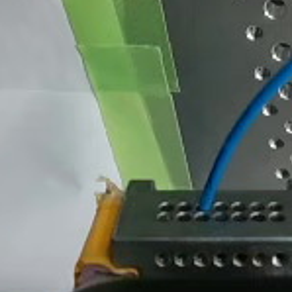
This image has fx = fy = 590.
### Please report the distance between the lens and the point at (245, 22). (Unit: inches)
9

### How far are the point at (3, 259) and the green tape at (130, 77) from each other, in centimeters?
21

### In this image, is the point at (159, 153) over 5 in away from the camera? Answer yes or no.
Yes

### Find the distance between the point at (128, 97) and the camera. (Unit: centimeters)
28

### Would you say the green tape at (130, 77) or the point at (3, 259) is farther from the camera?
point at (3, 259)

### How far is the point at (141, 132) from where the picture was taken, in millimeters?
295

